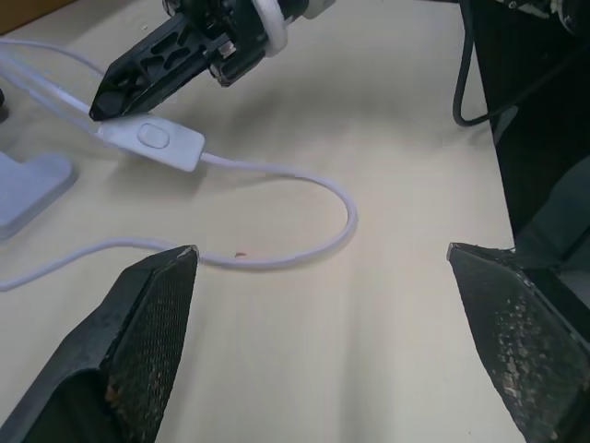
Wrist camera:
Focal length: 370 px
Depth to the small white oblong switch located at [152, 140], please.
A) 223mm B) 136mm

A

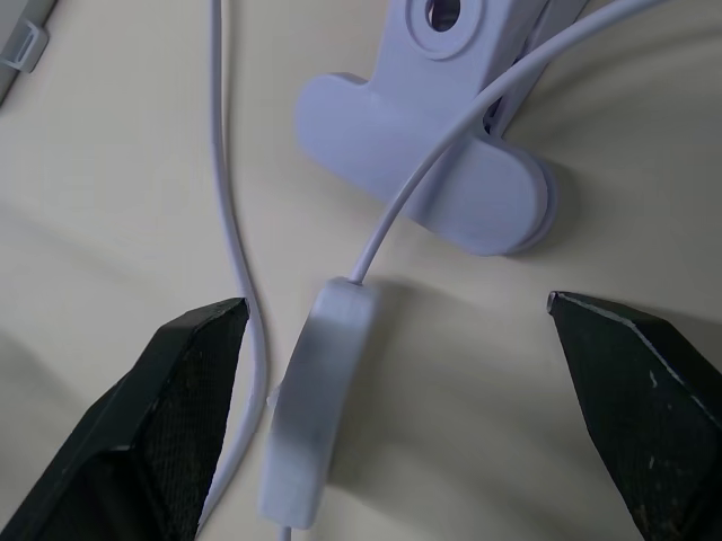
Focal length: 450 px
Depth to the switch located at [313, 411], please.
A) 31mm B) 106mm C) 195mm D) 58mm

B

